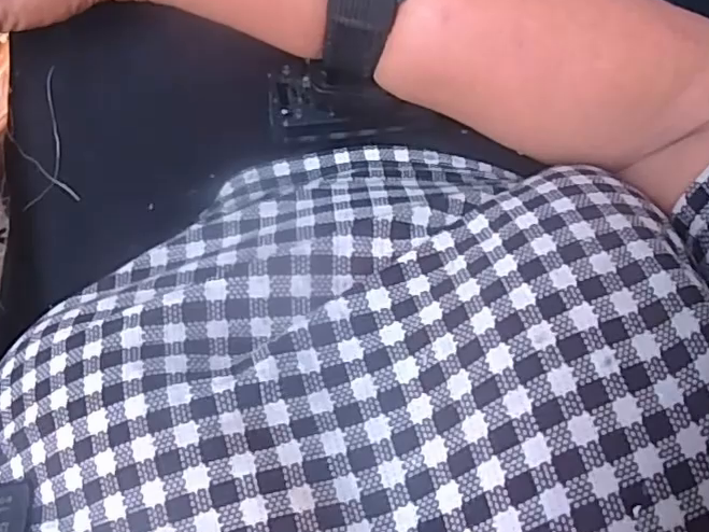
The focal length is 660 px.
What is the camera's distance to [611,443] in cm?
14.9

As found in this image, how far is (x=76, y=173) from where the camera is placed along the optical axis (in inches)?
10.96

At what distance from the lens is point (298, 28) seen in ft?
0.706

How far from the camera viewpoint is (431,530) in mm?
157

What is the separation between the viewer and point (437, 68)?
214 millimetres

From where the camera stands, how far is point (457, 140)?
0.282 m

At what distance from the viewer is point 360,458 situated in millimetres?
176

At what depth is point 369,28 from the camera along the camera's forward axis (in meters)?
0.210
